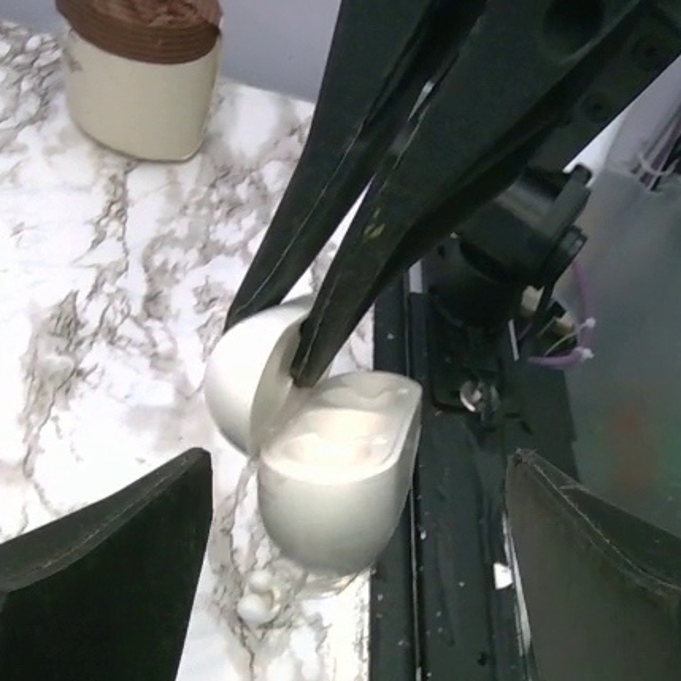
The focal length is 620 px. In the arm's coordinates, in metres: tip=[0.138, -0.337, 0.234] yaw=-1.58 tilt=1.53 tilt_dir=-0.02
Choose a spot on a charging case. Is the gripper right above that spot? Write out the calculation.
Charging case: at (334, 445)
Going straight down, the gripper lands at: (358, 466)
Offset right in the picture ≈ -0.012 m
Offset up in the picture ≈ -0.017 m (measured parallel to the ground, though from here the point appears above the landing spot)
Picture right, in the arm's axes = (cos(yaw), sin(yaw)) = (cos(-1.58), sin(-1.58)) = (-0.009, -1.000)
Picture up, in the arm's axes = (-sin(yaw), cos(yaw)) = (1.000, -0.009)
Move = offset right * picture right + offset up * picture up = -0.012 * (-0.009, -1.000) + (-0.017) * (1.000, -0.009) = (-0.017, 0.012) m
Goal = tip + move = (0.138, -0.337) + (-0.017, 0.012) = (0.121, -0.325) m
Distance to move = sqrt((-0.017)^2 + 0.012^2) = 0.021 m
Lined up (within 0.02 m)? 0.021 >= 0.02, so no
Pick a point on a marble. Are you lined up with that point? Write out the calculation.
Marble: at (57, 277)
Going straight down, the gripper lands at: (358, 466)
Offset right in the picture ≈ -0.166 m
Offset up in the picture ≈ 0.235 m
Picture right, in the arm's axes = (cos(yaw), sin(yaw)) = (cos(-1.58), sin(-1.58)) = (-0.009, -1.000)
Picture up, in the arm's axes = (-sin(yaw), cos(yaw)) = (1.000, -0.009)
Move = offset right * picture right + offset up * picture up = -0.166 * (-0.009, -1.000) + 0.235 * (1.000, -0.009) = (0.236, 0.164) m
Goal = tip + move = (0.138, -0.337) + (0.236, 0.164) = (0.374, -0.173) m
Distance to move = sqrt(0.236^2 + 0.164^2) = 0.287 m
Lined up (within 0.02 m)? 0.287 >= 0.02, so no
